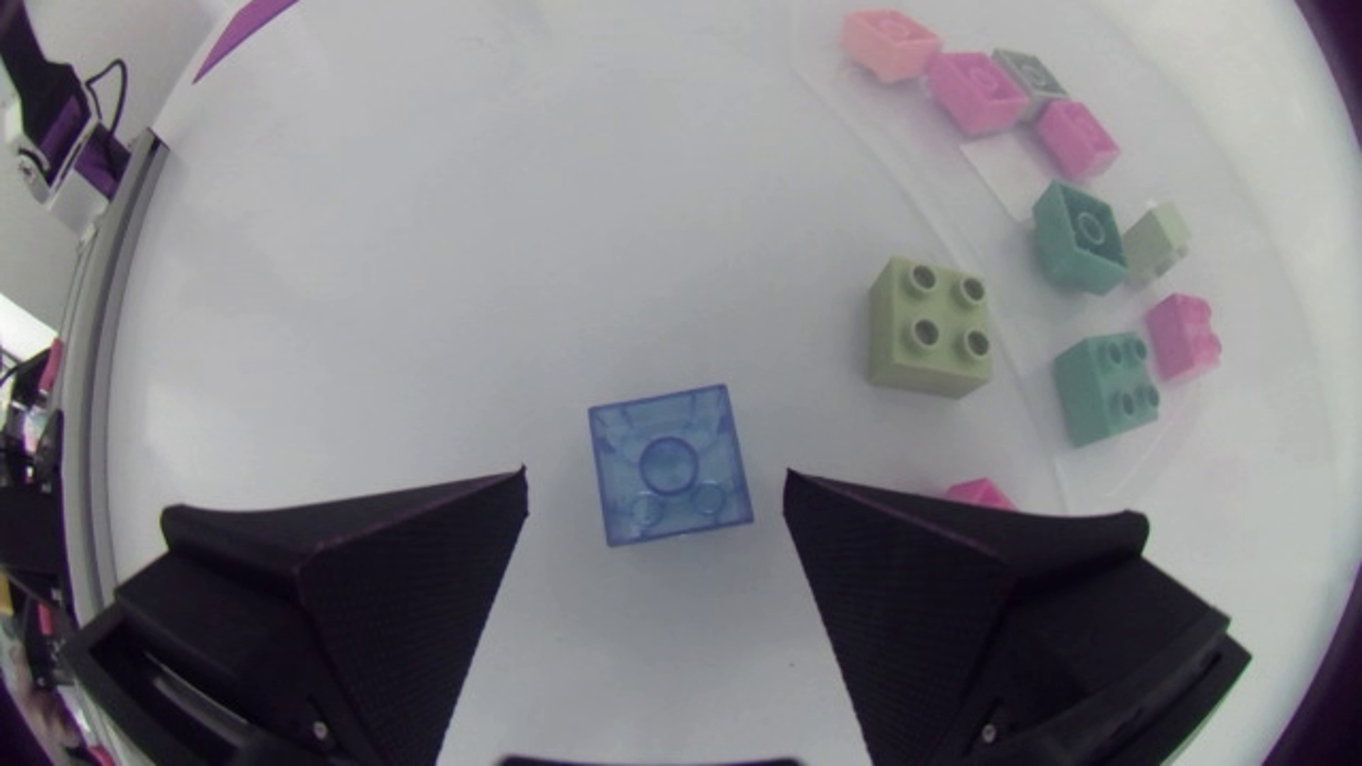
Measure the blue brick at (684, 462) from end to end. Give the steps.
True span ~ 3.1 cm
Edges: (598, 477), (738, 453)
Span in pixels = sqrt((738 - 598)**2 + (477 - 453)**2) = 142 px
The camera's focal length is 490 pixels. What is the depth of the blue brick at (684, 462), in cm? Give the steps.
Distance = focal length * true span / span in pixels = 490 * 3.1 / 142 = 10.7 cm
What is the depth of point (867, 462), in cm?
12.1
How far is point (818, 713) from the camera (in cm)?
9.8
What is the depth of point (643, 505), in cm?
10.1
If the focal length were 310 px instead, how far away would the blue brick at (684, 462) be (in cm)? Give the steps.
Distance = focal length * true span / span in pixels = 310 * 3.1 / 142 = 6.8 cm
